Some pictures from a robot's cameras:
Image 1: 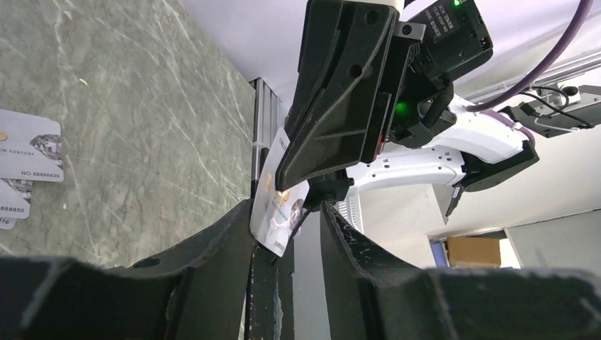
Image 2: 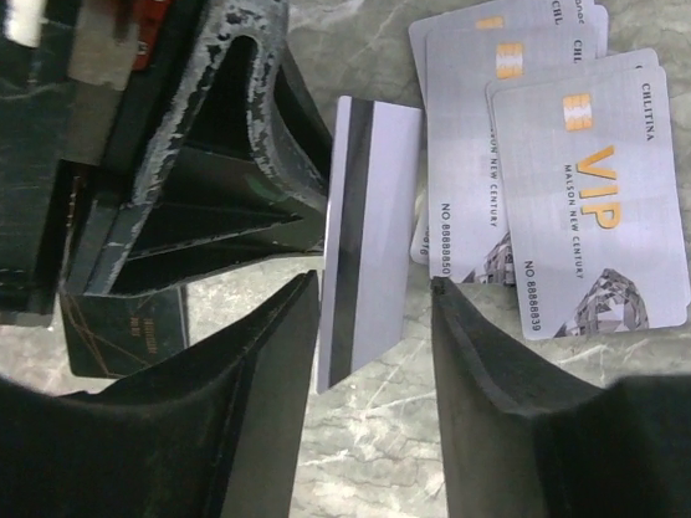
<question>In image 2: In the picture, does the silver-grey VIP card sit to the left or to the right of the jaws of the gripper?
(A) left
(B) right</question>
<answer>(B)</answer>
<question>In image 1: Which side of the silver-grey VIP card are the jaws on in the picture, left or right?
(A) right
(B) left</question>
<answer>(A)</answer>
